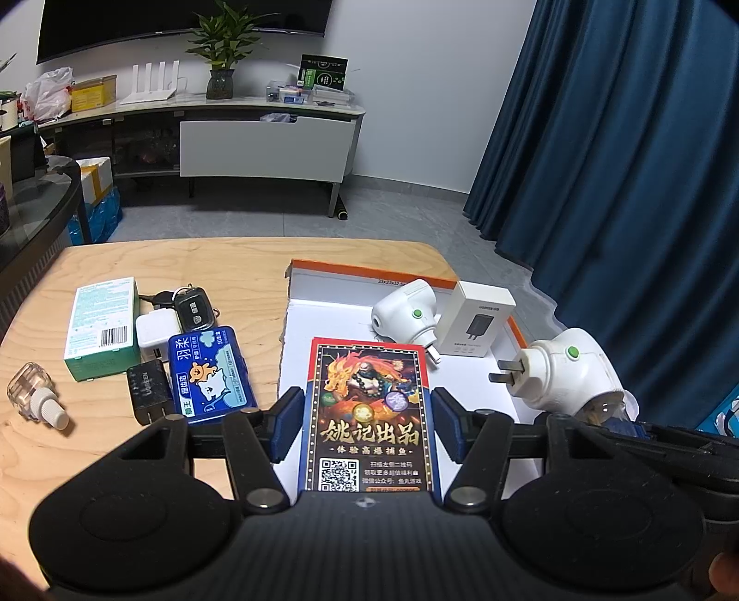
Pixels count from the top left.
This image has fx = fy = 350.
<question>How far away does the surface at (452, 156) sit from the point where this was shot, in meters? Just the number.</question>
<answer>1.628</answer>
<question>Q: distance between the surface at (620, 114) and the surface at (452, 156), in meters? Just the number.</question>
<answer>0.942</answer>
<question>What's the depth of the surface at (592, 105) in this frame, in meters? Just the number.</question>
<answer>0.928</answer>
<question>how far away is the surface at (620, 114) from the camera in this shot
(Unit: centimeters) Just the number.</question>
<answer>80.6</answer>
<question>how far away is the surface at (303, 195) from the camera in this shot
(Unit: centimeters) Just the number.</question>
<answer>146.5</answer>
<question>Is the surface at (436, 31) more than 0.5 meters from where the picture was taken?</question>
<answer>Yes</answer>
